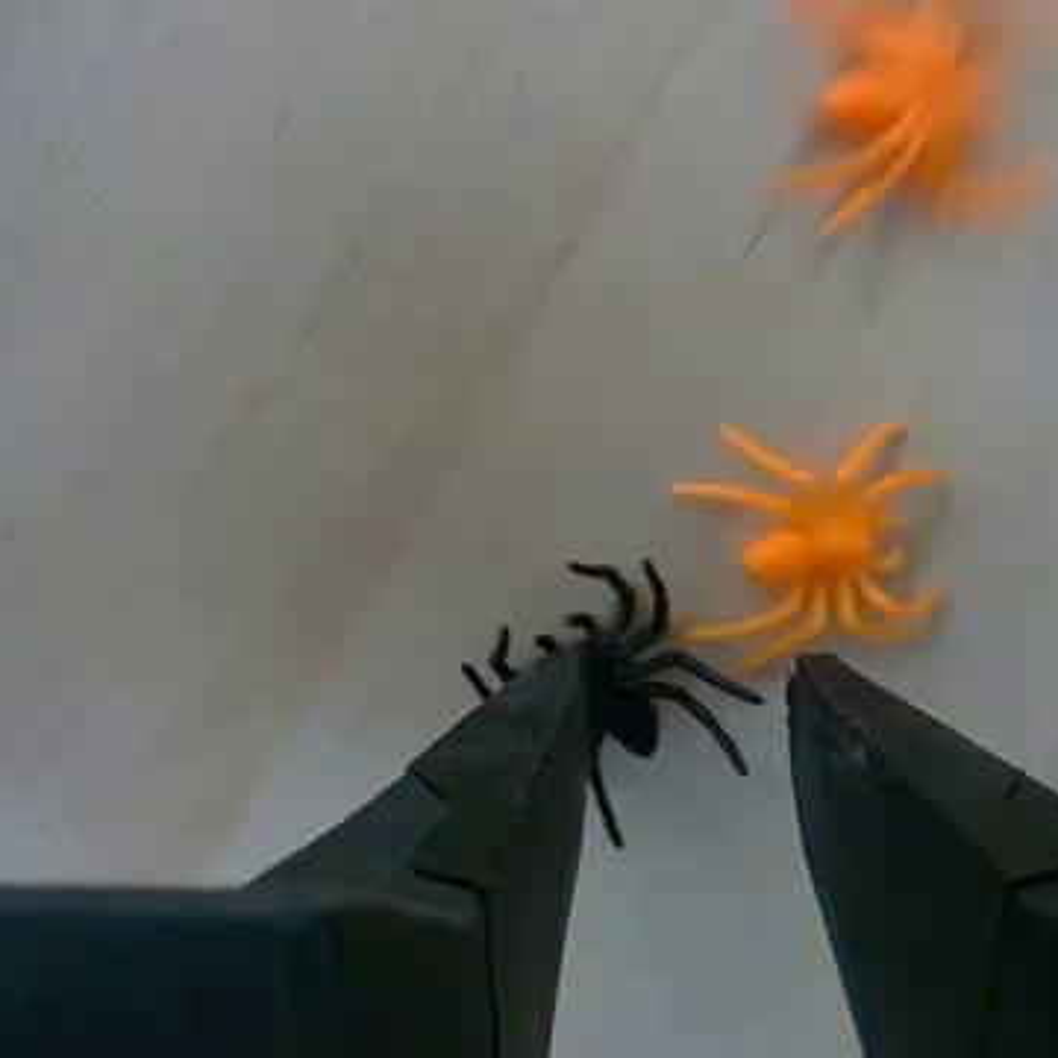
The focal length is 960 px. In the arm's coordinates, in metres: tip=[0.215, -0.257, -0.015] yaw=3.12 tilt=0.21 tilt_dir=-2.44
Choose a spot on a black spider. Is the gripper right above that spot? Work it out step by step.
Black spider: pixel (624, 686)
Spot straight below the gripper: (696, 703)
Offset right in the picture ≈ -0.009 m
Offset up in the picture ≈ 0.003 m
Picture right, in the arm's axes = (cos(yaw), sin(yaw)) = (cos(3.12), sin(3.12)) = (-1.000, 0.022)
Picture up, in the arm's axes = (-sin(yaw), cos(yaw)) = (-0.022, -1.000)
Move = offset right × picture right + offset up × picture up = -0.009 × (-1.000, 0.022) + 0.003 × (-0.022, -1.000) = (0.009, -0.003) m
Target = tip + move = (0.215, -0.257) + (0.009, -0.003) = (0.224, -0.260) m
Distance to move = √(0.009² + (-0.003)²) = 0.009 m
Lined up (within 0.02 m)? 0.009 < 0.02, so yes
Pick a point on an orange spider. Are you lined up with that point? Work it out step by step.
Orange spider: pixel (815, 559)
Spot straight below the gripper: (696, 703)
Offset right in the picture ≈ 0.012 m
Offset up in the picture ≈ 0.017 m
Picture right, in the arm's axes = (cos(yaw), sin(yaw)) = (cos(3.12), sin(3.12)) = (-1.000, 0.022)
Picture up, in the arm's axes = (-sin(yaw), cos(yaw)) = (-0.022, -1.000)
Move = offset right × picture right + offset up × picture up = 0.012 × (-1.000, 0.022) + 0.017 × (-0.022, -1.000) = (-0.012, -0.017) m
Target = tip + move = (0.215, -0.257) + (-0.012, -0.017) = (0.203, -0.274) m
Distance to move = √((-0.012)² + (-0.017)²) = 0.021 m
Lined up (within 0.02 m)? 0.021 ≥ 0.02, so no
